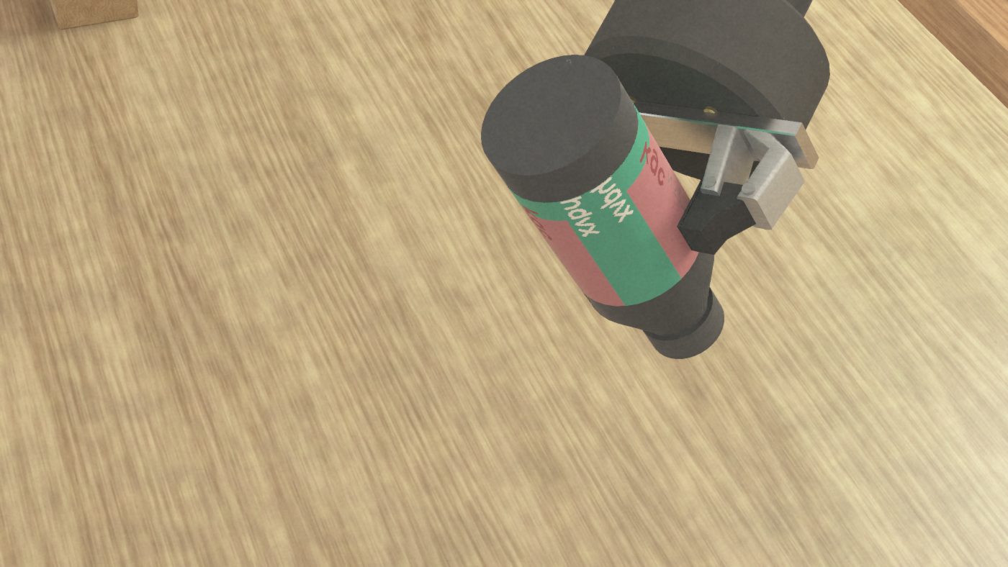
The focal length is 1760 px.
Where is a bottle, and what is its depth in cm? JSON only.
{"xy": [604, 199], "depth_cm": 57.6}
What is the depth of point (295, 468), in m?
1.903
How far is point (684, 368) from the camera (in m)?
2.046
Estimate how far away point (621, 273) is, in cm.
60.4
